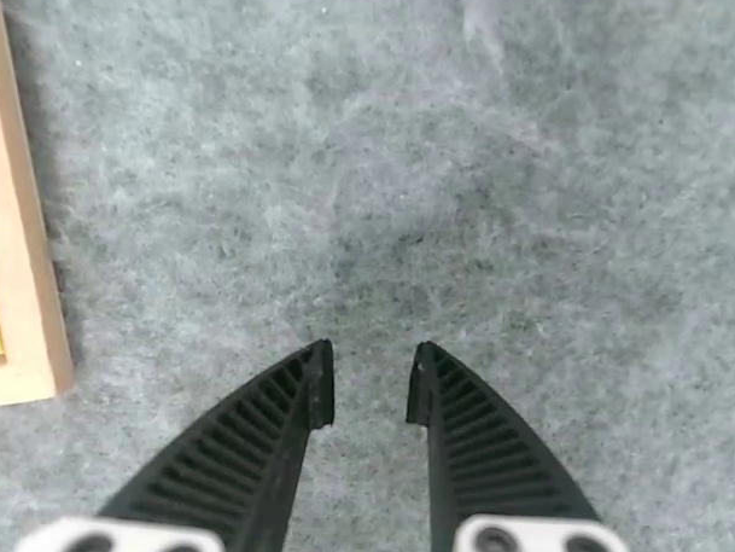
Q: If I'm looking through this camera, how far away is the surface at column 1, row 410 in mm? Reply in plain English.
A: Measured from the camera, the surface at column 1, row 410 is 137 mm away.
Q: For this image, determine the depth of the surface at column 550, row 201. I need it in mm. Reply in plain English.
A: From the lens, the surface at column 550, row 201 is about 137 mm away.
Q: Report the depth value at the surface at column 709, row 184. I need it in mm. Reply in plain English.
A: The surface at column 709, row 184 sits 139 mm from the camera.
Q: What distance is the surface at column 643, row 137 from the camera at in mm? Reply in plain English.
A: Measured from the camera, the surface at column 643, row 137 is 136 mm away.
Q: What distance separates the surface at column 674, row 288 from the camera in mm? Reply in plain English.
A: From the viewpoint of this photo, the surface at column 674, row 288 is 141 mm away.
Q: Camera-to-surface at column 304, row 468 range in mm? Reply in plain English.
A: Seen from the camera, the surface at column 304, row 468 lies at a depth of 142 mm.
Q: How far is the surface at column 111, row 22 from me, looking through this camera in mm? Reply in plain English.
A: The surface at column 111, row 22 has a depth from the camera of 128 mm.
